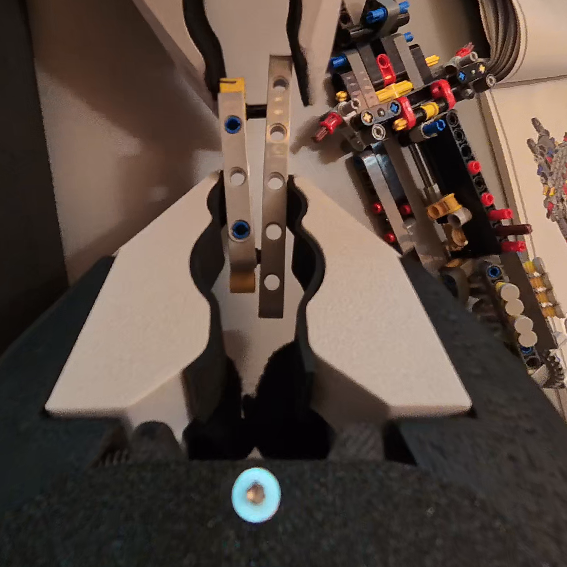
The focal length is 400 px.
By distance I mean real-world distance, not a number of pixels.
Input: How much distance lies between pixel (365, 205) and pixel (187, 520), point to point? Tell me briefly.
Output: Straight-line distance, pixel (365, 205) to pixel (187, 520): 17 cm.
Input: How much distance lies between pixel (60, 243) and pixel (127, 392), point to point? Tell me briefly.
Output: Straight-line distance, pixel (60, 243) to pixel (127, 392): 8 cm.
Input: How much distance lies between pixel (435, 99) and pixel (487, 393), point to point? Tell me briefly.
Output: Straight-line distance, pixel (435, 99) to pixel (487, 393): 17 cm.
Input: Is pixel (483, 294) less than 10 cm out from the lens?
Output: no
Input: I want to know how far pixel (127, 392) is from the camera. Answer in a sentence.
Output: In this image, the depth of pixel (127, 392) is roughly 7 cm.
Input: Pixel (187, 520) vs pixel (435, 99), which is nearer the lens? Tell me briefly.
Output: Depth-wise, of pixel (187, 520) and pixel (435, 99), the nearer is pixel (187, 520).
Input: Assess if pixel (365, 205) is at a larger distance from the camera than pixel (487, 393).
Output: yes
